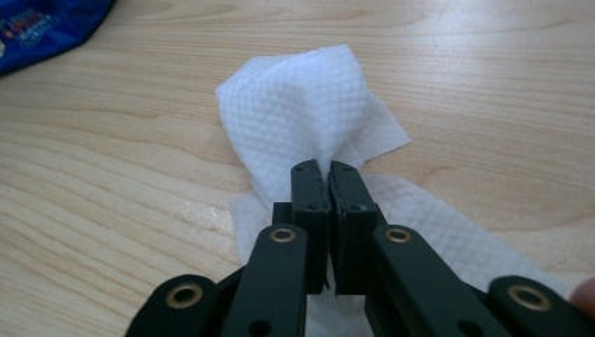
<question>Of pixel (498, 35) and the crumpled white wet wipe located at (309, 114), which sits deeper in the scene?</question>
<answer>Ranking pixel (498, 35) and the crumpled white wet wipe located at (309, 114) by depth, the farther comes out as pixel (498, 35).</answer>
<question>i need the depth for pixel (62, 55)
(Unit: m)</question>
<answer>The camera sees pixel (62, 55) at a depth of 0.200 m.</answer>
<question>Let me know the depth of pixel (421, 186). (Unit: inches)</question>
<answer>The z-distance from the camera to pixel (421, 186) is 4.3 in.</answer>
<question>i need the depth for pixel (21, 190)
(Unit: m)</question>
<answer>The distance from the camera to pixel (21, 190) is 0.143 m.</answer>
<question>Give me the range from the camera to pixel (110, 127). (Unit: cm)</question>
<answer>Measured from the camera, pixel (110, 127) is 15.7 cm away.</answer>
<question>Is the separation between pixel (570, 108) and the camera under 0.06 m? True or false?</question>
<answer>False.</answer>
